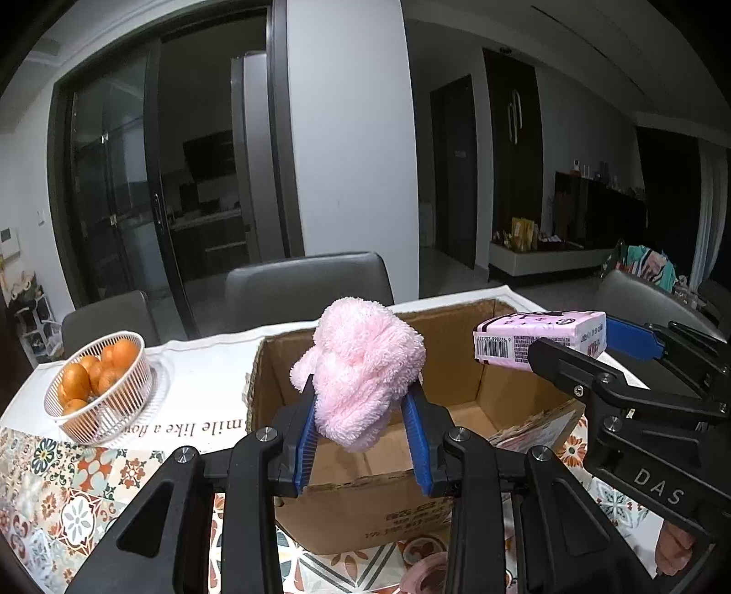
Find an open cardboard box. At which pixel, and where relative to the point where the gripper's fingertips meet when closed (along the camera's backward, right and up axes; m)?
(366, 498), offset (0.015, 0.002, -0.057)

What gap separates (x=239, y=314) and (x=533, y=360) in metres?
0.574

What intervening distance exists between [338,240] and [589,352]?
51.04 inches

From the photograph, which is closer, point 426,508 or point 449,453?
point 449,453

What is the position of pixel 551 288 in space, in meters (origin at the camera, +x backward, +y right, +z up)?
(-2.271, 1.826, 0.221)

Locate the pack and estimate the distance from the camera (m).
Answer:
(539, 338), 0.116 m

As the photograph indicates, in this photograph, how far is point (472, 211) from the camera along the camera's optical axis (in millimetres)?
2615

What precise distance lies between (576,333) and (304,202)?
4.187 ft

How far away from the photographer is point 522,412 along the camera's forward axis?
0.236m

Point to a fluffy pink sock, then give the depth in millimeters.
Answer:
[361,370], 92 millimeters

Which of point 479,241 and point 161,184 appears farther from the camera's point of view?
point 479,241

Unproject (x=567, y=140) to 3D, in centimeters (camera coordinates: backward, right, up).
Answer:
(-199.8, 222.2, 184.8)

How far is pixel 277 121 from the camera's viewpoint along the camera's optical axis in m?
1.022

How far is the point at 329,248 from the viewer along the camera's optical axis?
133.8cm

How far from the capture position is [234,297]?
569 mm

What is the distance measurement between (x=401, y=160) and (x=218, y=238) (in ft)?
8.048

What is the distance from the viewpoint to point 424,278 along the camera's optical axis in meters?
2.667

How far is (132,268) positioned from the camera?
1.216 m

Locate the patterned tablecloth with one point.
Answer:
[55, 485]

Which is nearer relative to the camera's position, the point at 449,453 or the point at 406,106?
the point at 449,453

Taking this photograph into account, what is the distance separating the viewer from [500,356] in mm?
146
